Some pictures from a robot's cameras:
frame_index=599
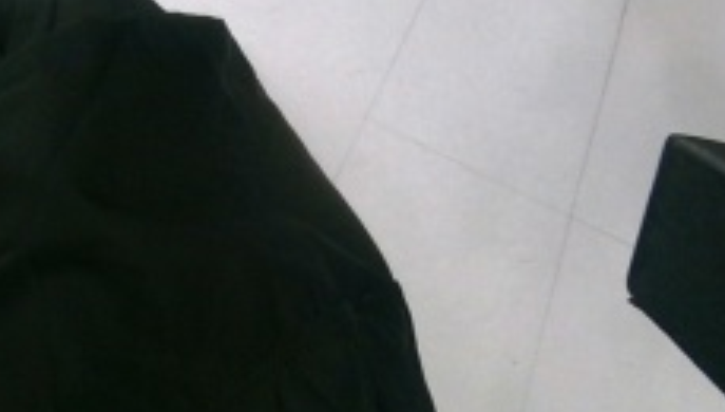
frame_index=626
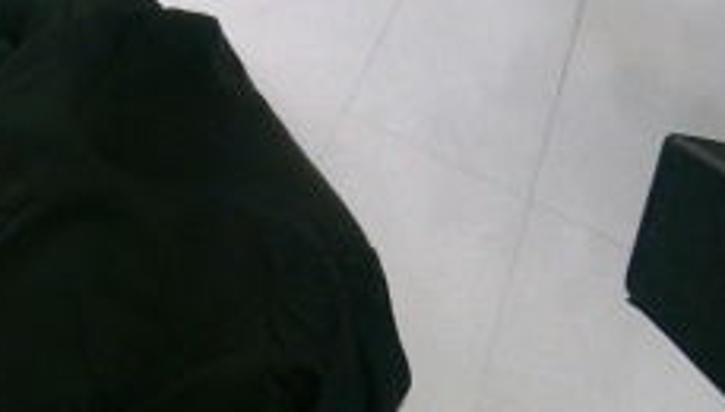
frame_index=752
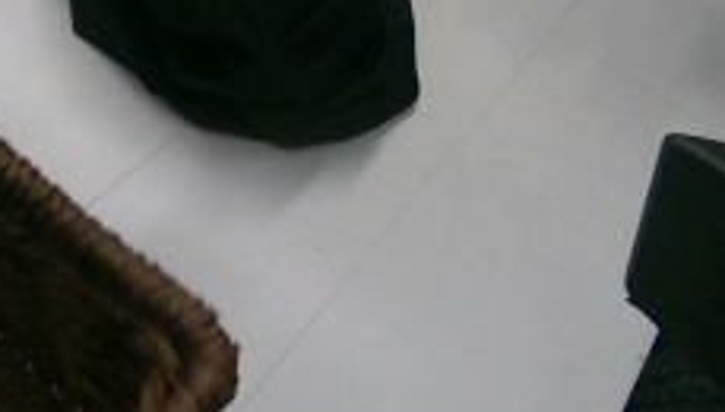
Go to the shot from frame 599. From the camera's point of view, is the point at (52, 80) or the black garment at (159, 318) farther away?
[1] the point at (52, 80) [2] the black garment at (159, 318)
[1]
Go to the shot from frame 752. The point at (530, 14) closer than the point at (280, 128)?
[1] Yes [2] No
[2]
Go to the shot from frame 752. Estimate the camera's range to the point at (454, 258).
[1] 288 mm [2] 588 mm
[1]
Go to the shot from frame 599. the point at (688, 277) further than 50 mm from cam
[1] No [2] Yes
[2]
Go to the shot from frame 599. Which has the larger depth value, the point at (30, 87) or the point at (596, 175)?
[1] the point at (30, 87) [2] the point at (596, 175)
[2]
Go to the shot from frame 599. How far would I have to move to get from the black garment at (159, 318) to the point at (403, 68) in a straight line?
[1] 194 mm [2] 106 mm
[1]
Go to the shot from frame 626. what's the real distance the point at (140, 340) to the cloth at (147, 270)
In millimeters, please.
19 mm
